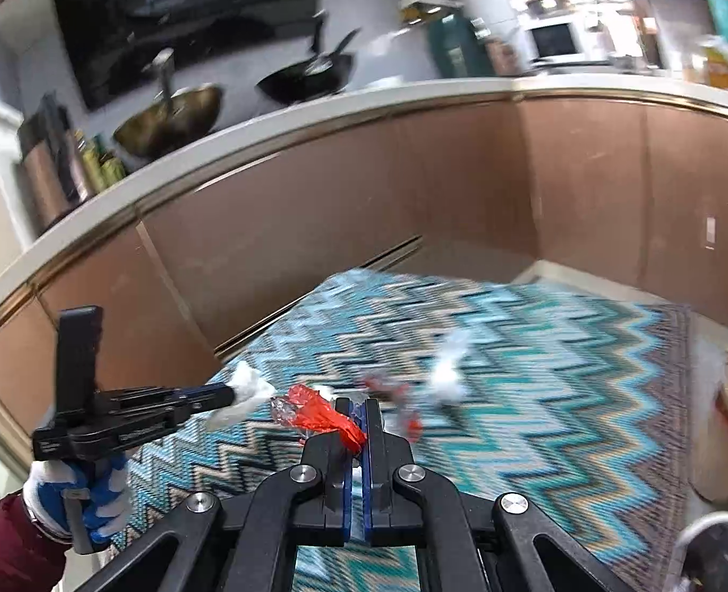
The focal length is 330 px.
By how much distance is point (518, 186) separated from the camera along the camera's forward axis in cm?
101.8

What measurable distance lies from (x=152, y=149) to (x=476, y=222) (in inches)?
36.60

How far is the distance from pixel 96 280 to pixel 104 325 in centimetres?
8.7

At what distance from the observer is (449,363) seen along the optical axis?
319mm

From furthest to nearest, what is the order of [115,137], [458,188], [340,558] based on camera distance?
[458,188], [115,137], [340,558]

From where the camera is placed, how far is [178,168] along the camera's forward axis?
19.03 inches

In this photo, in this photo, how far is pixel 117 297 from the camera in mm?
480

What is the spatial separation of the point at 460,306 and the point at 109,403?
413 mm

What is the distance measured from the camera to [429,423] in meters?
0.291

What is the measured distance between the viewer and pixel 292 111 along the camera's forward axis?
1.833 ft

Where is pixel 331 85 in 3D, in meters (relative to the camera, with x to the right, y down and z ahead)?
(-0.090, -0.616, 0.820)

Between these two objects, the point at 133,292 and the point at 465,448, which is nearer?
the point at 465,448

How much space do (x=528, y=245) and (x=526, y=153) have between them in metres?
0.350

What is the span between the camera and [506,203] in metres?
1.006

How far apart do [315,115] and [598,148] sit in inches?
33.81

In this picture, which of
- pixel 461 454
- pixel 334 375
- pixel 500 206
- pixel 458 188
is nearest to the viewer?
pixel 461 454

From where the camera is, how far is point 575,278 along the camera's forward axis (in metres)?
1.097

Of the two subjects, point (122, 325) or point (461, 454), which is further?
point (122, 325)

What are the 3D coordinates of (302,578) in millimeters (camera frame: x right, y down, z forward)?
(-47, 217, 183)

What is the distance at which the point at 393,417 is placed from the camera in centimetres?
30.5

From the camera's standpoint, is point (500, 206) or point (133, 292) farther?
point (500, 206)

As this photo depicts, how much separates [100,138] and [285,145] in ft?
2.432

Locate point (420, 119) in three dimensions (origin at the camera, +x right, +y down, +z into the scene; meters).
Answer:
(0.140, -0.442, 0.735)
